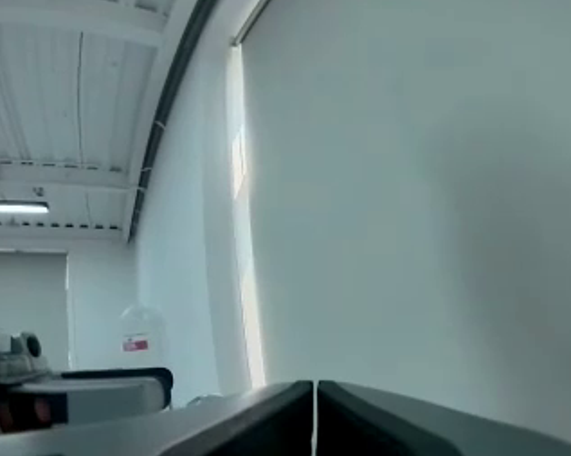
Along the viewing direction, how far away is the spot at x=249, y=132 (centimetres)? 111cm
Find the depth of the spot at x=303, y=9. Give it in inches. 35in
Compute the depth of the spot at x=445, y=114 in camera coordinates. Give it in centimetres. 44cm
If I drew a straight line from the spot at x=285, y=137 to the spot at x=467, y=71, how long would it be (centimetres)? 59cm
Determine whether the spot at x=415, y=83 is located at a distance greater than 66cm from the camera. no
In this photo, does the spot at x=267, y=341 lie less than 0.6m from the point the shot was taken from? no
